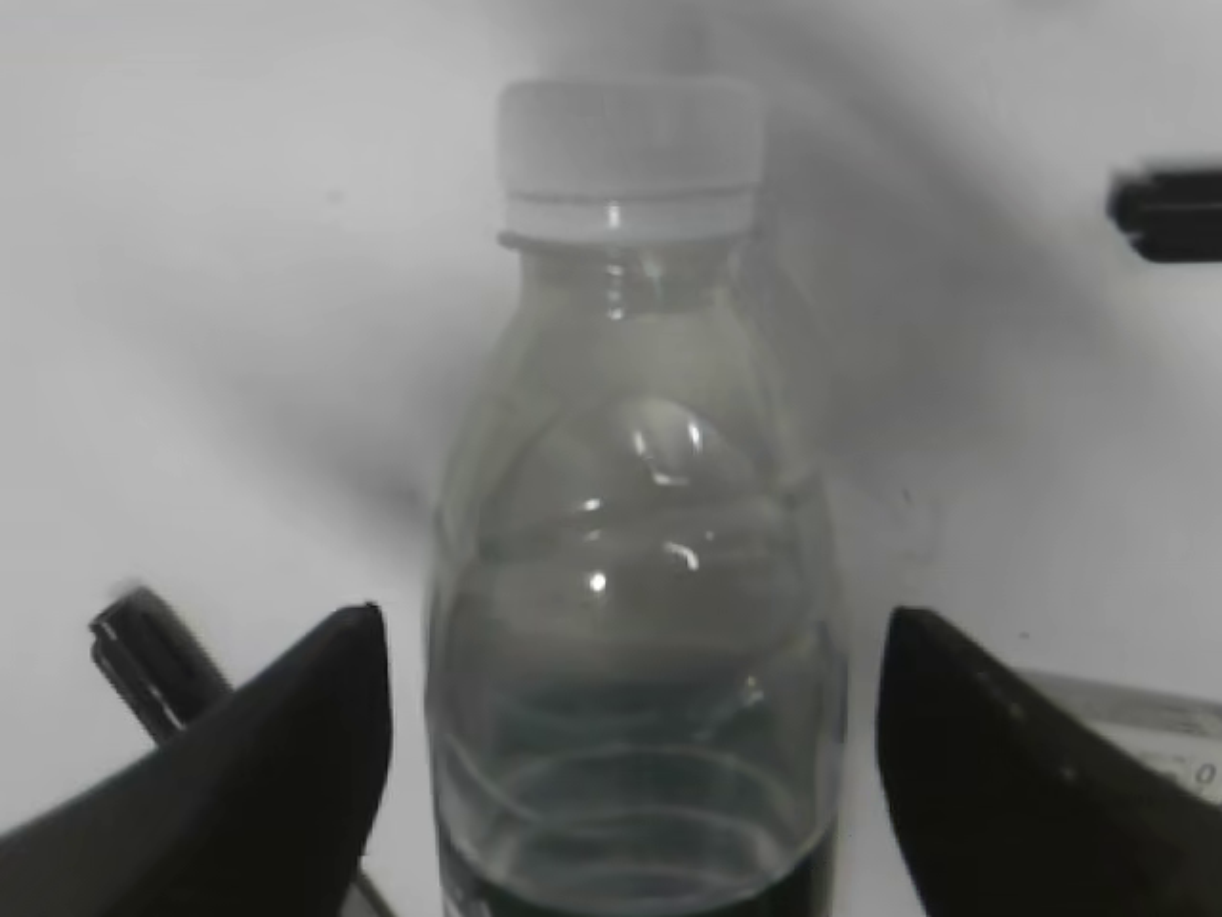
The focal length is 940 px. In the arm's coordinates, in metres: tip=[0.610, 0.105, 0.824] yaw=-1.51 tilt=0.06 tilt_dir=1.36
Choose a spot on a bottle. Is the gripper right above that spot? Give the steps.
Bottle: at (638, 572)
Where the gripper would land: (641, 570)
Gap right in the image ~ 0.000 m
Gap up in the image ~ 0.000 m
Image right, in the arm's axes = (cos(yaw), sin(yaw)) = (cos(-1.51), sin(-1.51)) = (0.061, -0.998)
Image up, in the arm's axes = (-sin(yaw), cos(yaw)) = (0.998, 0.061)
Move = gap right * image right + gap up * image up = 0.000 * (0.061, -0.998) + 0.000 * (0.998, 0.061) = (0.000, 0.000) m
New position = tip + move = (0.610, 0.105) + (0.000, 0.000) = (0.610, 0.105) m
Distance to move = sqrt(0.000**2 + 0.000**2) = 0.000 m
Lined up (within 0.02 m)? 0.000 < 0.02, so yes
